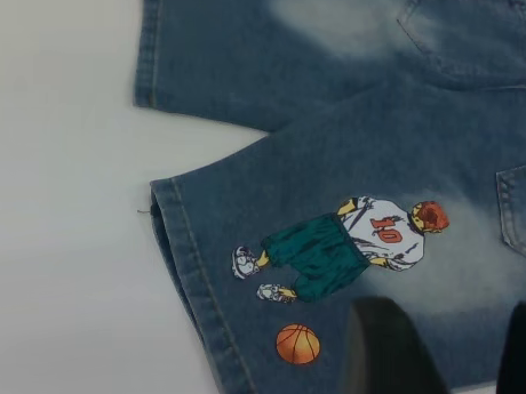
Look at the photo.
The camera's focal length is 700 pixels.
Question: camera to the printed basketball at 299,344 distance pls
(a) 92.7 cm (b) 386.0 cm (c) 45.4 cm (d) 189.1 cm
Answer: c

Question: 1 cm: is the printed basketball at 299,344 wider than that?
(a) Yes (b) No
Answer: a

